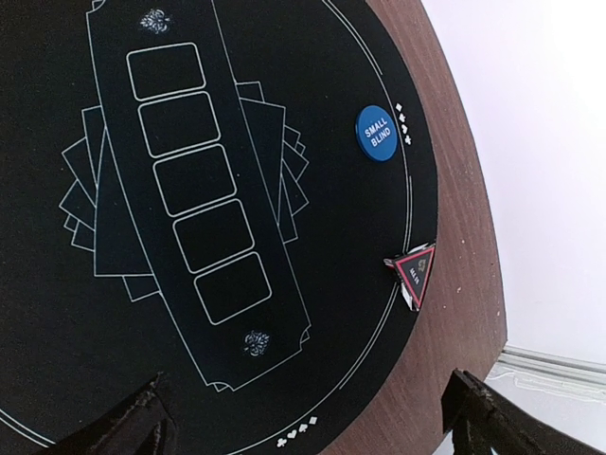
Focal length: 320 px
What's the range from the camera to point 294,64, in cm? approx. 21.8 centimeters
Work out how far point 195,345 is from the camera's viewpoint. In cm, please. approx. 18.0 centimeters
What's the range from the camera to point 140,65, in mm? approx. 157 millimeters
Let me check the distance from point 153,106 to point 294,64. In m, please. approx. 0.109 meters
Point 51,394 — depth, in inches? approx. 5.0 inches
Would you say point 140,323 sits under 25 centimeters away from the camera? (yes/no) yes
